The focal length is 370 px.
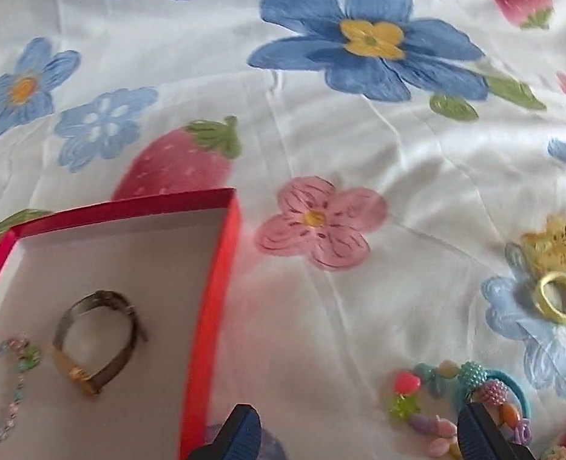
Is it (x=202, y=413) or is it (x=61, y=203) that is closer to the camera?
(x=202, y=413)

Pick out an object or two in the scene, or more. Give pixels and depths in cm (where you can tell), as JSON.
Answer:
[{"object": "red-rimmed box", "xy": [216, 287], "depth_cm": 18.5}, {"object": "colourful bead bracelet", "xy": [443, 402]}, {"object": "gold watch", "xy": [95, 341], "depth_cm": 19.4}, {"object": "pastel bead bracelet", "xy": [4, 390]}]

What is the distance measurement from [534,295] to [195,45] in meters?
0.423

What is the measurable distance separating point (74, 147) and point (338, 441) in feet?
1.168

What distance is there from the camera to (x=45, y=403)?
0.564ft

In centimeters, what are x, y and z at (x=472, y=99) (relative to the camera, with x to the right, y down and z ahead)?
(18.8, -14.8, 34.5)

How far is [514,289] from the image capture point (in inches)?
7.36

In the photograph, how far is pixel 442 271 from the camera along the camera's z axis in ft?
0.656

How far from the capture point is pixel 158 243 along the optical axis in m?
0.236

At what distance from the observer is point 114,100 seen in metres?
0.347

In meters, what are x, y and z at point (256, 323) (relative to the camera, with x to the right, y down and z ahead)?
(-0.014, 0.048, 0.190)

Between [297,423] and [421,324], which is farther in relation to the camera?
[421,324]

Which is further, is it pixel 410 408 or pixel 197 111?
pixel 197 111

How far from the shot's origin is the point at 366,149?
27.5 centimetres

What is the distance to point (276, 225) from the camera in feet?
0.780

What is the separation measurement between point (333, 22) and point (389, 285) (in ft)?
1.214

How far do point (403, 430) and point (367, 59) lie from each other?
38.4cm

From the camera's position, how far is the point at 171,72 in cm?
37.9
